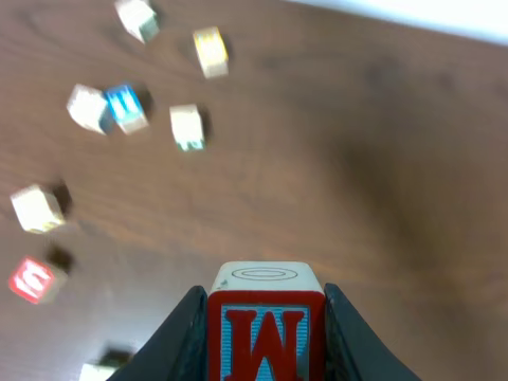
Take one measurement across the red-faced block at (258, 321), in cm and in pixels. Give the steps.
True size ≈ 2.7 cm
Edges: (207, 321), (323, 321)
Size in the image = 323 - 207 = 116 px
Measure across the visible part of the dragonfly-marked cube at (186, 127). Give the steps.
True size ≈ 3.0 cm
Edges: (173, 129), (201, 125)
Size in the image = √((201 - 173)² + (129 - 125)²) = 28 px
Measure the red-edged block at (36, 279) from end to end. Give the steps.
True size ≈ 4.3 cm
Edges: (17, 268), (57, 292)
Size in the image = √((57 - 17)² + (292 - 268)²) = 47 px
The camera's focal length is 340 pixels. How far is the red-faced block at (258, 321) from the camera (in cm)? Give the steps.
Distance from the camera = focal length × true size / size in the image = 340 × 2.7 / 116 = 7.9 cm
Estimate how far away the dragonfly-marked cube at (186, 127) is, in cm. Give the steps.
Distance from the camera = focal length × true size / size in the image = 340 × 3.0 / 28 = 36.4 cm
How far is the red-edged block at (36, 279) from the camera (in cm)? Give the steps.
Distance from the camera = focal length × true size / size in the image = 340 × 4.3 / 47 = 31.1 cm
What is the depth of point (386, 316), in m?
0.362
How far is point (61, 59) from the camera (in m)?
0.411
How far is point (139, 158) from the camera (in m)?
0.388
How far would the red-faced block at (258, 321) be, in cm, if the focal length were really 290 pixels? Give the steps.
Distance from the camera = focal length × true size / size in the image = 290 × 2.7 / 116 = 6.8 cm
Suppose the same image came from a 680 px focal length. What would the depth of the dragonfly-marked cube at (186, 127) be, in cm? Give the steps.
Distance from the camera = focal length × true size / size in the image = 680 × 3.0 / 28 = 72.9 cm
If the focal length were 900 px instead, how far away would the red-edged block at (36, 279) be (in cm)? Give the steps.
Distance from the camera = focal length × true size / size in the image = 900 × 4.3 / 47 = 82.3 cm
